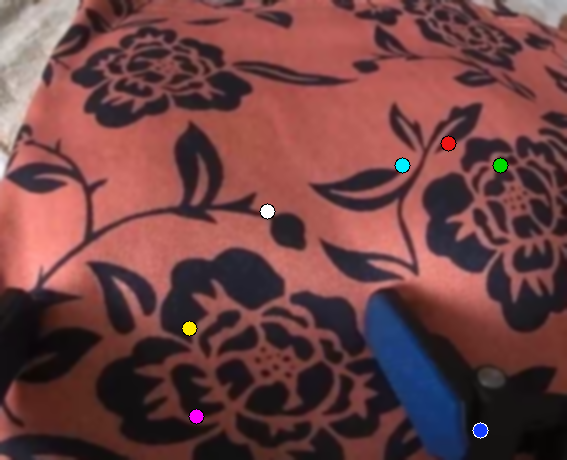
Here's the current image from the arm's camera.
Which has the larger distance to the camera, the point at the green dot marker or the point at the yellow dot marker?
point at the green dot marker
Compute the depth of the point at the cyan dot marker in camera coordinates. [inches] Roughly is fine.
5
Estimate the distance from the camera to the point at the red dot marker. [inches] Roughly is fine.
6
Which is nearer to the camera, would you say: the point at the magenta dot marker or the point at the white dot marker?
point at the magenta dot marker
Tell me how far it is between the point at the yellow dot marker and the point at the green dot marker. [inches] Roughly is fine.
5
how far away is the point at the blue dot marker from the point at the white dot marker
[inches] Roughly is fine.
3
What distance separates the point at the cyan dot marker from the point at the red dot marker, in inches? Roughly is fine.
1
